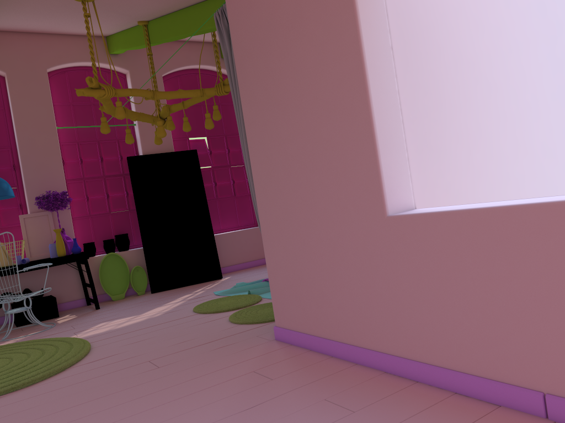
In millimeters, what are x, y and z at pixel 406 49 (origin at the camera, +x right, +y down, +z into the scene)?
(764, -1030, 3006)

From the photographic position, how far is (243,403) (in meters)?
2.76

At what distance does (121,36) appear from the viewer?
7.13 meters

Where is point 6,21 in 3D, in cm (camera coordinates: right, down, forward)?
(-346, -245, 614)

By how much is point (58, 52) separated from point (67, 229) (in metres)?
2.70

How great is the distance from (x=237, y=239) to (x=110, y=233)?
2185 mm

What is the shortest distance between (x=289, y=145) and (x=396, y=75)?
2.95 feet

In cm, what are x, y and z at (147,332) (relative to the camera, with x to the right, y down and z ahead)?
(-137, 117, 494)

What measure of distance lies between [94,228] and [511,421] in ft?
22.7

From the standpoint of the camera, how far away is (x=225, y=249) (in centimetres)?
870

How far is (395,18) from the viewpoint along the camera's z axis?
2.97 m

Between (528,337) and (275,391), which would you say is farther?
(275,391)

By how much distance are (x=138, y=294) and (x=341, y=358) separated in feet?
16.6

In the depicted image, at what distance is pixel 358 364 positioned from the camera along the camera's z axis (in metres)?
3.09

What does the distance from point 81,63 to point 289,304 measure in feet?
19.4

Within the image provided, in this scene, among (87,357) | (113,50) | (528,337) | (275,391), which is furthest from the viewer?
(113,50)

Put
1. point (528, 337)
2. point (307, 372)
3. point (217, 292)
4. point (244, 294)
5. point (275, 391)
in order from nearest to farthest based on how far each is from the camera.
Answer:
point (528, 337) → point (275, 391) → point (307, 372) → point (244, 294) → point (217, 292)

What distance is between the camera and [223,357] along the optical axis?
3.70 m

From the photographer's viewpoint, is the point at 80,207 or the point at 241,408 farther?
the point at 80,207

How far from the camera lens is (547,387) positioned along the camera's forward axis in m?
2.08

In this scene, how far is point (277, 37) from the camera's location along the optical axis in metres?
3.35

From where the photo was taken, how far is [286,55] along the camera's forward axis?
10.8 ft

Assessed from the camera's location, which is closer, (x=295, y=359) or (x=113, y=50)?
(x=295, y=359)
